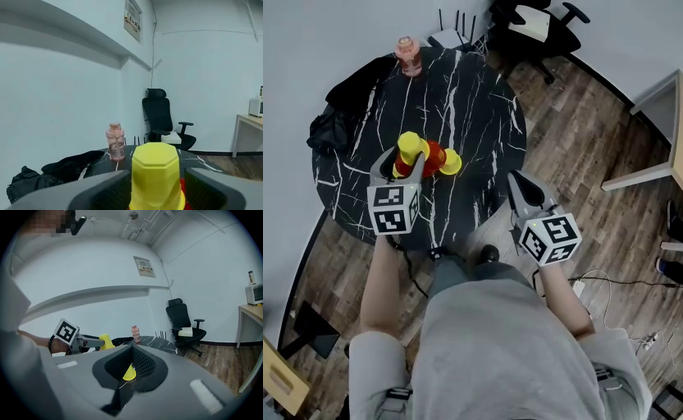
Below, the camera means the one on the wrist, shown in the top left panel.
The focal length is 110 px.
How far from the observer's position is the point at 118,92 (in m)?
1.157

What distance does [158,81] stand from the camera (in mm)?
1698

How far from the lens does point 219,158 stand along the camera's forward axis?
3.993 ft

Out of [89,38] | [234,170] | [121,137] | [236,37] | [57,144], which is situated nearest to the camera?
[121,137]

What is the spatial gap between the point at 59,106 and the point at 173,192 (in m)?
0.717

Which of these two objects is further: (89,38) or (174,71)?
(174,71)

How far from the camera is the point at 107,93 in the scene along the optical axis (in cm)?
101.4

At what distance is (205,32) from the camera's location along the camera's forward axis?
1270mm

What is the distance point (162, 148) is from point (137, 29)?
5.044 ft

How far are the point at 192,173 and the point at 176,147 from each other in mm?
1150

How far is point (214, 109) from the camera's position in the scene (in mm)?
1310

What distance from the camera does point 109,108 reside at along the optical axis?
1.035 meters

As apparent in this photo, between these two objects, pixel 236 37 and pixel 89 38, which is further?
pixel 236 37

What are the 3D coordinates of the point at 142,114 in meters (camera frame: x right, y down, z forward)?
(0.159, 0.137, 1.460)

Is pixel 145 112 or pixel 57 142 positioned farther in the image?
pixel 145 112

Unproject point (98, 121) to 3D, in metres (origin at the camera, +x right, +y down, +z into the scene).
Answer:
(-0.285, 0.139, 0.895)

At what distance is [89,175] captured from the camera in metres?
0.377

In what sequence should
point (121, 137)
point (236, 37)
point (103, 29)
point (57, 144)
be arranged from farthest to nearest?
point (236, 37) → point (103, 29) → point (57, 144) → point (121, 137)

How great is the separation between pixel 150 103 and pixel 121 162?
1107 millimetres

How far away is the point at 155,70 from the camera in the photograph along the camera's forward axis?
1.706 metres

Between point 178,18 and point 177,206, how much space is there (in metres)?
2.240

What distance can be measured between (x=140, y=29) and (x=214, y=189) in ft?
5.537

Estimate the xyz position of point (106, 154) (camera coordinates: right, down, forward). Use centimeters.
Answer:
(-14.7, 26.7, 54.4)
